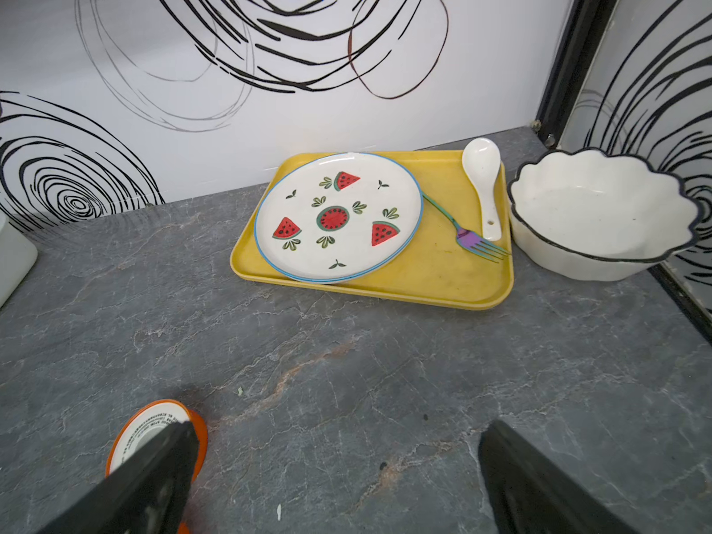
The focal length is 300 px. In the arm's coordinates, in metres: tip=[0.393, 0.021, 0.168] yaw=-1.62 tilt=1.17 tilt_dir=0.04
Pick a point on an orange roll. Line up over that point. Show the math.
Orange roll: pixel (142, 428)
Going straight down, the gripper lands at: (385, 491)
Error right in the picture ≈ -0.195 m
Error up in the picture ≈ 0.040 m
Picture right, in the arm's axes = (cos(yaw), sin(yaw)) = (cos(-1.62), sin(-1.62)) = (-0.049, -0.999)
Picture up, in the arm's axes = (-sin(yaw), cos(yaw)) = (0.999, -0.049)
Move = error right · picture right + error up · picture up = -0.195 · (-0.049, -0.999) + 0.040 · (0.999, -0.049) = (0.050, 0.193) m
New position = tip + move = (0.393, 0.021) + (0.050, 0.193) = (0.443, 0.214) m
Distance to move = √(0.050² + 0.193²) = 0.199 m
Lined up already (within 0.02 m)? 0.199 ≥ 0.02, so no
